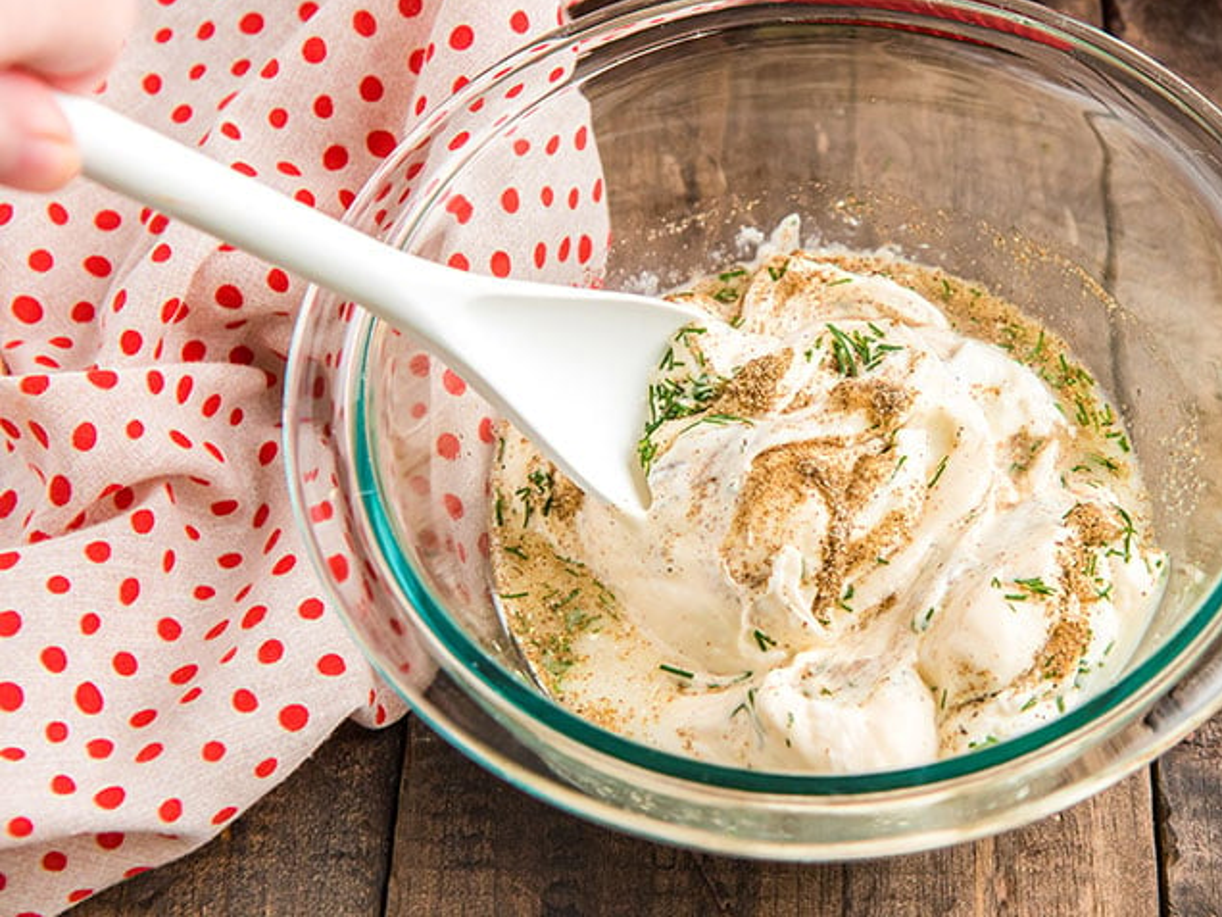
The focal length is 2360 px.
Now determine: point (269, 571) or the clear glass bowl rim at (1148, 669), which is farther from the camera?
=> point (269, 571)
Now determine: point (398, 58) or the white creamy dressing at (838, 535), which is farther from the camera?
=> point (398, 58)
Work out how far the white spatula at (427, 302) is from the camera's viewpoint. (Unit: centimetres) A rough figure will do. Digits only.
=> 42
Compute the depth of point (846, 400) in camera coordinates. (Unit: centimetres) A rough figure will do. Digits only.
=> 46
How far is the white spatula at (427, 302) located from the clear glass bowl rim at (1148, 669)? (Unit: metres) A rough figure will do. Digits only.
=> 0.14
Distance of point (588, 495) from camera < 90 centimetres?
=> Yes.
